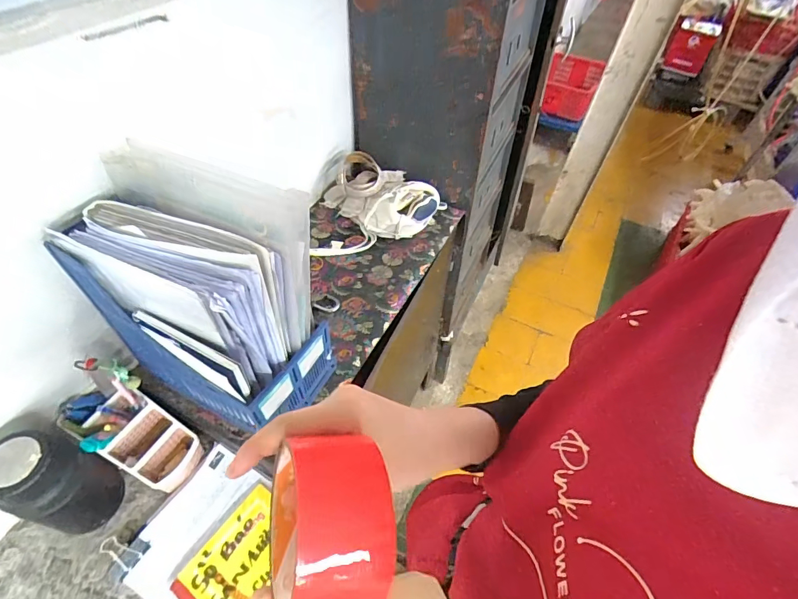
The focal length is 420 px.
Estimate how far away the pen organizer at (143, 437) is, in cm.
67.2
